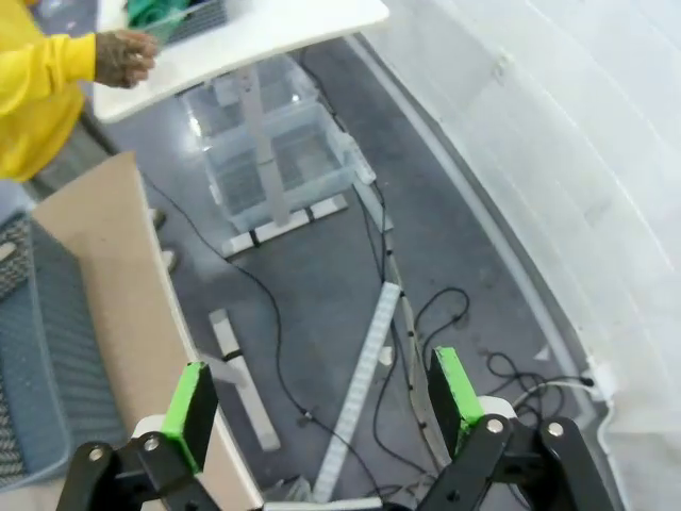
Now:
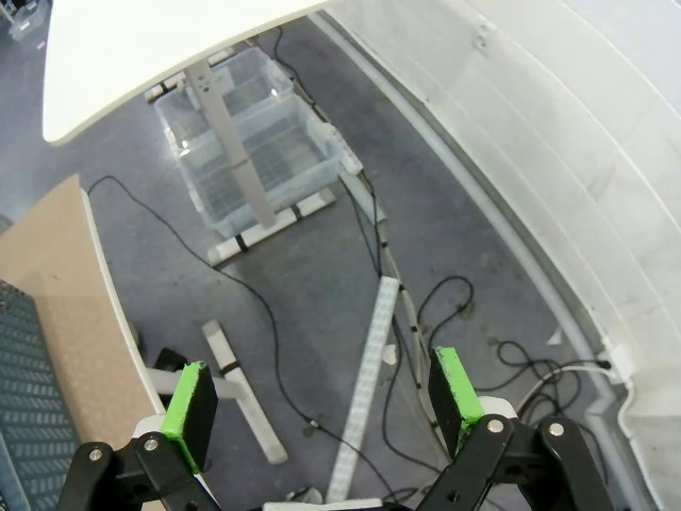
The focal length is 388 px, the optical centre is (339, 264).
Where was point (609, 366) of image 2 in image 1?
[592, 384]
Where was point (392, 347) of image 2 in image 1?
[388, 349]
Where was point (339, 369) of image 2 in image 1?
[337, 366]
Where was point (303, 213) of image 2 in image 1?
[316, 216]
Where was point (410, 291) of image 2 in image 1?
[409, 298]
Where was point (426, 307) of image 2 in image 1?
[423, 314]
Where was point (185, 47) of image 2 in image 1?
[236, 49]
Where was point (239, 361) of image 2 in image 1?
[242, 349]
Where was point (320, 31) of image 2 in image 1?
[346, 43]
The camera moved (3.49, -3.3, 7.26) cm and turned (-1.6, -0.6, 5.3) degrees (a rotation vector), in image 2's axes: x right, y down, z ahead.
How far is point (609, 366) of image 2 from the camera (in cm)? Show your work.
Same point in image 1: (592, 384)
Lens distortion: too large to triangulate
Estimated depth ≈ 101.5 cm
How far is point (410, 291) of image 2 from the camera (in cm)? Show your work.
Same point in image 1: (409, 298)
Lens distortion: small
Corrected for the turn = (409, 298) rotated by (1.6, 0.6, -5.3) degrees = (415, 280)
Shift in y = 280 - 291 = -11 px
Pixels from centre = 280 - 264 = 16 px
Depth = (focal length × move down - pixels from centre × move ahead) / shift = (388 × (-3.3) - 16 × 7.26) / (-11) = (-1280.4 - 116.16) / (-11) = -1396.56 / (-11) = 127.0 cm
